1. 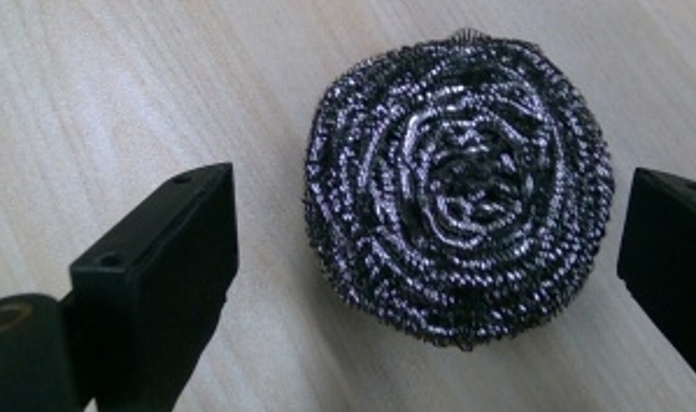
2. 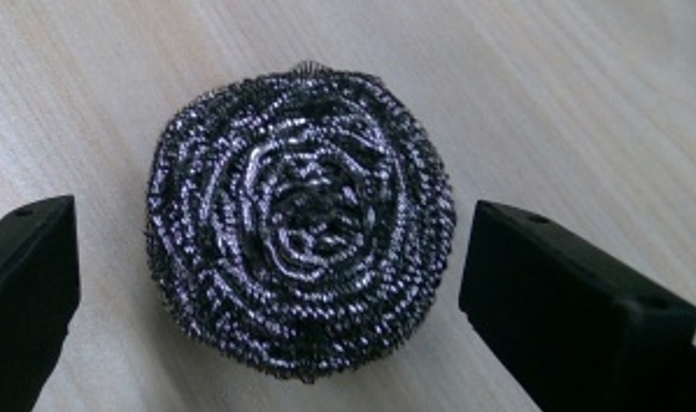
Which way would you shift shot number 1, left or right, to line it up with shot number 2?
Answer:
Left.
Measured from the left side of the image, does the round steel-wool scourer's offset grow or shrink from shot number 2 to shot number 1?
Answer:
Grow.
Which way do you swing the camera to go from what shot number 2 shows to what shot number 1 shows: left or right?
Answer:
Left.
